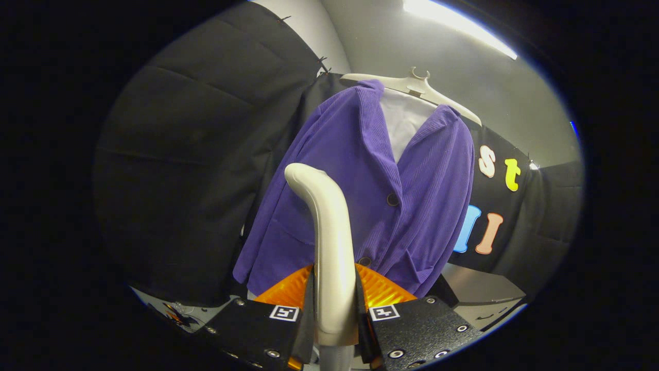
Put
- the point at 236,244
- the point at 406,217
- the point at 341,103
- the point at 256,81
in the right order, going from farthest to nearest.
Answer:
the point at 236,244, the point at 256,81, the point at 341,103, the point at 406,217

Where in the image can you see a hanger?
(412, 87)

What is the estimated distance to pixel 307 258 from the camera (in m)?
0.27

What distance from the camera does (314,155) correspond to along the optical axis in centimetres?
29.0

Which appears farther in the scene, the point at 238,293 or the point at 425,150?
the point at 238,293

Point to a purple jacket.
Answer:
(360, 196)

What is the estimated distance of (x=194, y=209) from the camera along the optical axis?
0.56m

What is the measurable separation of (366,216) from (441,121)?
0.25 meters

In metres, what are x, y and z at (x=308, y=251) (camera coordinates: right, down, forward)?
(-0.045, 0.115, 0.269)

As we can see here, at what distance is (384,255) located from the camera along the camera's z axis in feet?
0.78

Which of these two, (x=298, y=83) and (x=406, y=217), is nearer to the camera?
(x=406, y=217)

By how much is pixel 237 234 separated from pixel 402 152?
0.87m

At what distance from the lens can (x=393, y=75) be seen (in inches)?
91.45

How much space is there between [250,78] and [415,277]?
976 mm

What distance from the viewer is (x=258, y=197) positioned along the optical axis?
80.6 cm

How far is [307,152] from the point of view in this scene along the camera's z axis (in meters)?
0.30

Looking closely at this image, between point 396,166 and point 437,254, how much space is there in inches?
7.73

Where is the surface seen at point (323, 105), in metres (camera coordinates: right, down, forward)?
(-0.026, -0.215, 0.320)

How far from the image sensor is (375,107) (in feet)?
0.87

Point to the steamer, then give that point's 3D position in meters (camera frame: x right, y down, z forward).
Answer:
(329, 247), at (-0.004, 0.046, 0.117)
